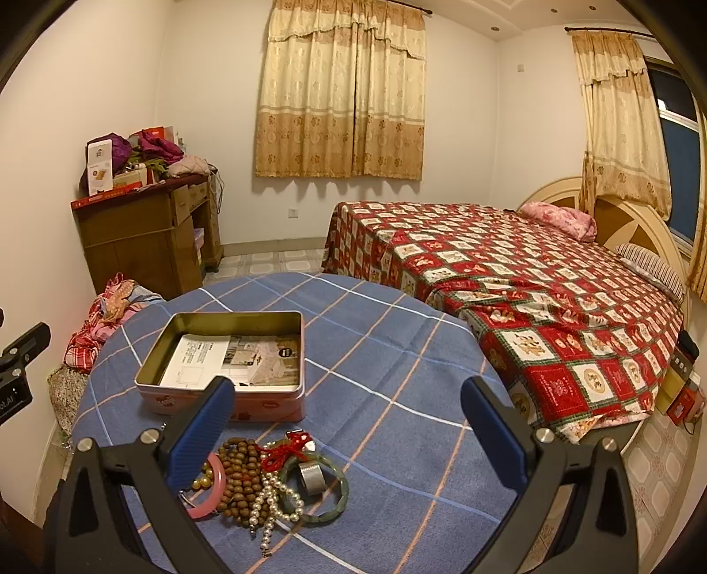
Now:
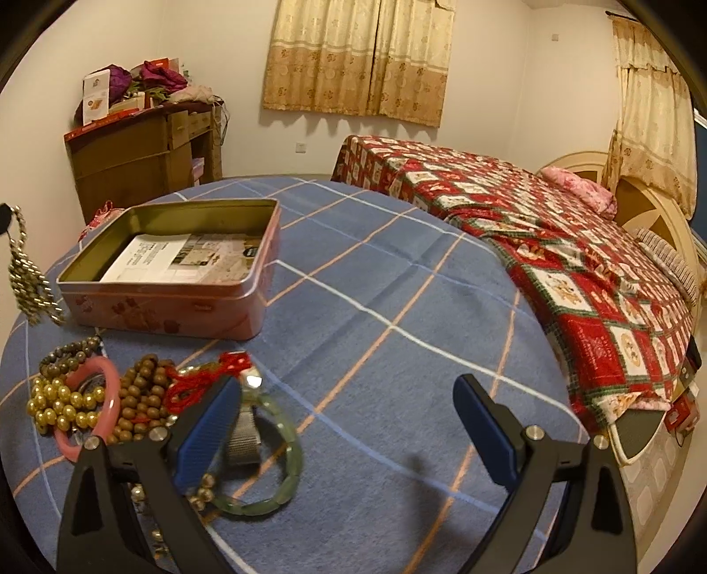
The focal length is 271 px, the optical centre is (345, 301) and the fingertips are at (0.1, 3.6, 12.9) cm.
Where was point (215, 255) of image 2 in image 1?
[257, 356]
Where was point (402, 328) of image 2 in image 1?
[399, 402]
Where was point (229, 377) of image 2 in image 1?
[300, 447]
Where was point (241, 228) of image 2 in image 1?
[272, 331]
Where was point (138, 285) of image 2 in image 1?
[218, 393]
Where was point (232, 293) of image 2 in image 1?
[291, 396]
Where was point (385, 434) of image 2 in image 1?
[393, 469]
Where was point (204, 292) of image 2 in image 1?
[271, 396]
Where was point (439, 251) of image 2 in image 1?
[423, 336]
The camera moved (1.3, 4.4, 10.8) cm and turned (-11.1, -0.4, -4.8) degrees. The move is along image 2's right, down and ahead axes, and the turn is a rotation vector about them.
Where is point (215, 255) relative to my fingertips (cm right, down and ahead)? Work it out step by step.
Same point in image 1: (257, 356)
Lens distortion: too large to triangulate
Depth by eye ≈ 25.6 cm
Right of the camera ≈ -13.5 cm
Down from the camera ≈ -4.7 cm
Offset = (right, down, depth) − fingertips = (-13.5, -4.7, 25.6) − (0.1, 3.6, 12.9) = (-13.6, -8.3, 12.7) cm
Between the fingers? no
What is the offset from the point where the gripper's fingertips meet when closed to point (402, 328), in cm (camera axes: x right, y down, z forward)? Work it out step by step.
Same point in image 1: (399, 402)
Lens distortion: too large to triangulate
Depth by eye ≈ 20.6 cm
Right of the camera ≈ 4.5 cm
Down from the camera ≈ 2.1 cm
Offset = (right, down, depth) − fingertips = (4.5, 2.1, 20.6) − (0.1, 3.6, 12.9) = (4.4, -1.5, 7.7) cm
Between the fingers? no
